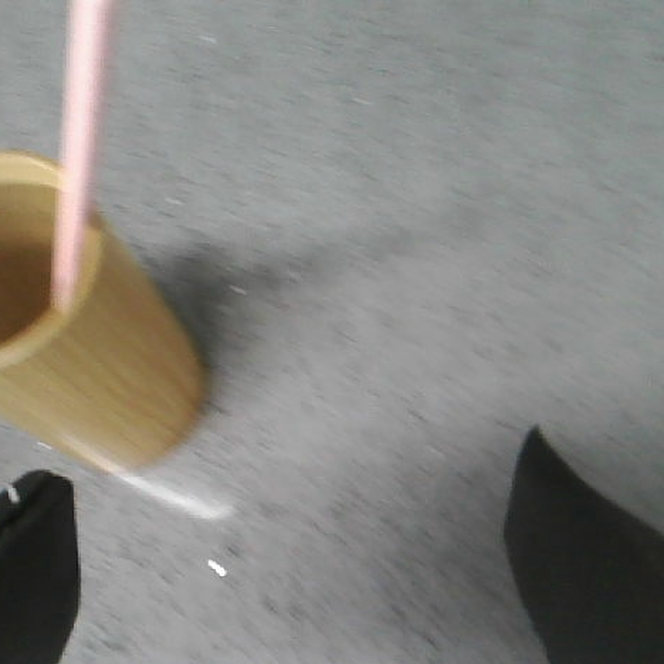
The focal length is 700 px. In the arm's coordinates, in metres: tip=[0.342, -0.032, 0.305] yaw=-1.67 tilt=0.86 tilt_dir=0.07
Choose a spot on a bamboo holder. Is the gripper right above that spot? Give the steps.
Bamboo holder: at (23, 305)
Where the gripper would land: (387, 622)
Offset right in the image ≈ -0.136 m
Offset up in the image ≈ 0.122 m
Image right, in the arm's axes = (cos(yaw), sin(yaw)) = (cos(-1.67), sin(-1.67)) = (-0.099, -0.995)
Image up, in the arm's axes = (-sin(yaw), cos(yaw)) = (0.995, -0.099)
Move = offset right * image right + offset up * image up = -0.136 * (-0.099, -0.995) + 0.122 * (0.995, -0.099) = (0.135, 0.123) m
Target = tip + move = (0.342, -0.032) + (0.135, 0.123) = (0.477, 0.091) m
Length of the move = sqrt(0.135^2 + 0.123^2) = 0.183 m
Lined up (within 0.02 m)? 0.183 >= 0.02, so no
